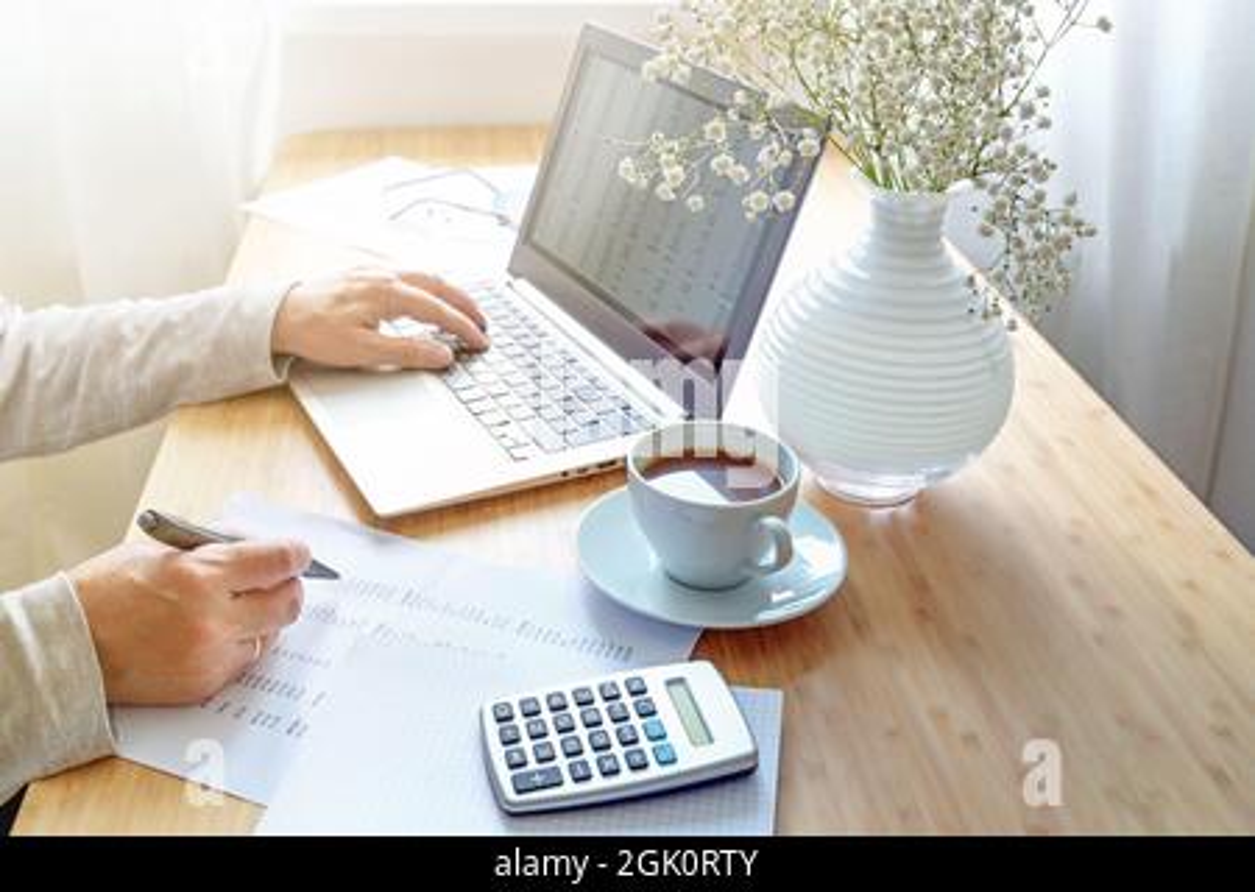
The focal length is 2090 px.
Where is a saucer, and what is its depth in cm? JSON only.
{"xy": [698, 606], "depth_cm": 108.1}
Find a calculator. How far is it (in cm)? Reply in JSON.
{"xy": [614, 737], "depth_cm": 98.7}
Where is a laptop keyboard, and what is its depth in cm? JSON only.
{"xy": [536, 386], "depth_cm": 128.4}
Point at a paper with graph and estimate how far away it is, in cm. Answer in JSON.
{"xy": [377, 614], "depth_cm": 108.5}
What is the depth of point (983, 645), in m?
1.072
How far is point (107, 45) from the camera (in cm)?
164.4
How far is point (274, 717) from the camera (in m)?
1.013
